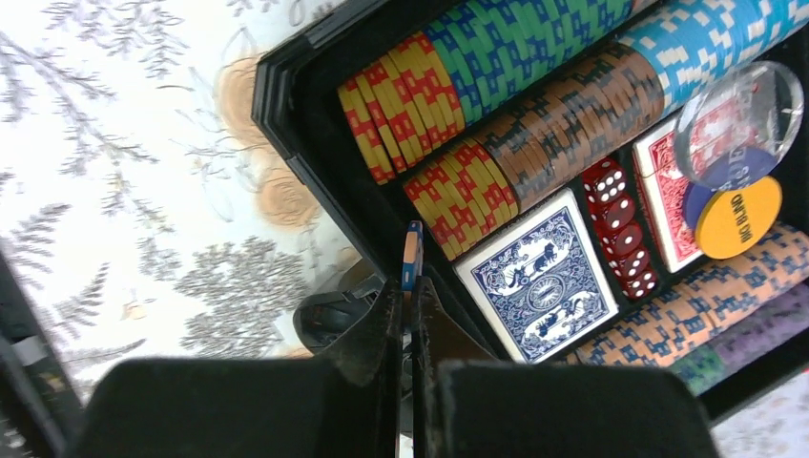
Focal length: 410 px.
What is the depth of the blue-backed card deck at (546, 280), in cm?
20.3
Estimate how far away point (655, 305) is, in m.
0.231
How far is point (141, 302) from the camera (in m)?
0.187
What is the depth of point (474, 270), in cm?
19.0
